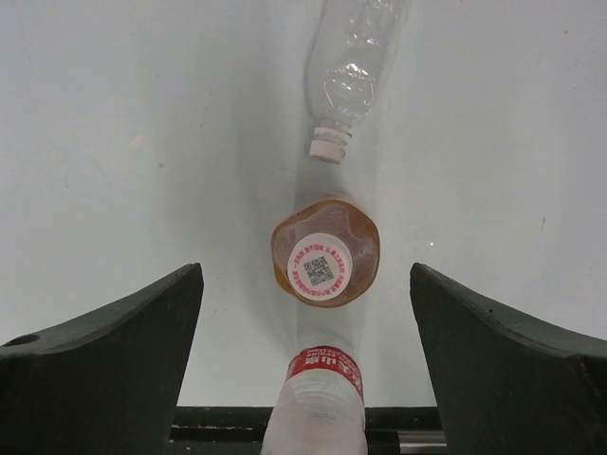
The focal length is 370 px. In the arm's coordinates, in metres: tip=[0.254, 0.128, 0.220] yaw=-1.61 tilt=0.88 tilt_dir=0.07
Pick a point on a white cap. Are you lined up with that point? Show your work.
White cap: pixel (319, 265)
Spot straight below the gripper: (312, 265)
Offset right in the image ≈ 0.004 m
Offset up in the image ≈ 0.000 m
Image right, in the arm's axes = (cos(yaw), sin(yaw)) = (cos(-1.61), sin(-1.61)) = (-0.039, -0.999)
Image up, in the arm's axes = (-sin(yaw), cos(yaw)) = (0.999, -0.039)
Move = offset right * image right + offset up * image up = 0.004 * (-0.039, -0.999) + 0.000 * (0.999, -0.039) = (0.000, -0.004) m
New position = tip + move = (0.254, 0.128) + (0.000, -0.004) = (0.254, 0.124) m
Length of the move = sqrt(0.000^2 + (-0.004)^2) = 0.004 m
Lined up (within 0.02 m)? 0.004 < 0.02, so yes
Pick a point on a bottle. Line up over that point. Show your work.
Bottle: pixel (358, 33)
Spot straight below the gripper: (312, 265)
Offset right in the image ≈ 0.023 m
Offset up in the image ≈ 0.172 m
Image right, in the arm's axes = (cos(yaw), sin(yaw)) = (cos(-1.61), sin(-1.61)) = (-0.039, -0.999)
Image up, in the arm's axes = (-sin(yaw), cos(yaw)) = (0.999, -0.039)
Move = offset right * image right + offset up * image up = 0.023 * (-0.039, -0.999) + 0.172 * (0.999, -0.039) = (0.171, -0.030) m
New position = tip + move = (0.254, 0.128) + (0.171, -0.030) = (0.425, 0.098) m
Length of the move = sqrt(0.171^2 + (-0.030)^2) = 0.174 m
Already lined up (within 0.02 m)? 0.174 >= 0.02, so no
